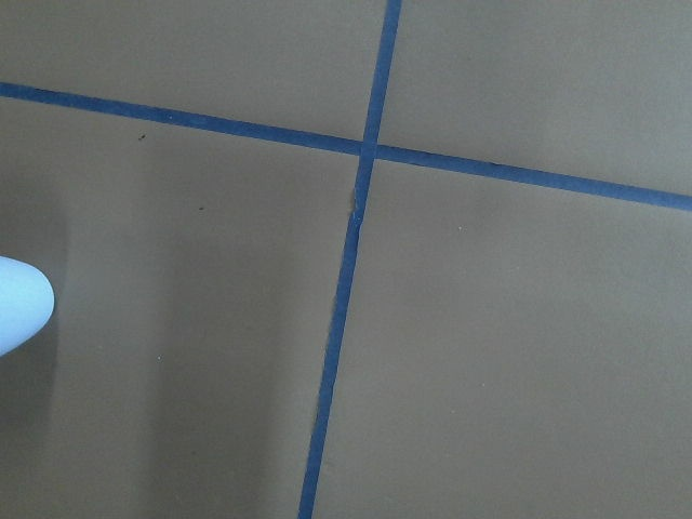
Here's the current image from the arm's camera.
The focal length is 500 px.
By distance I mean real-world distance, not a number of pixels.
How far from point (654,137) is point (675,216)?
57 mm

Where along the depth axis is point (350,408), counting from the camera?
357 mm

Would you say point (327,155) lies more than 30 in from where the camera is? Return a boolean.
False

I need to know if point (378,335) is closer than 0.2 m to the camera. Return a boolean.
False

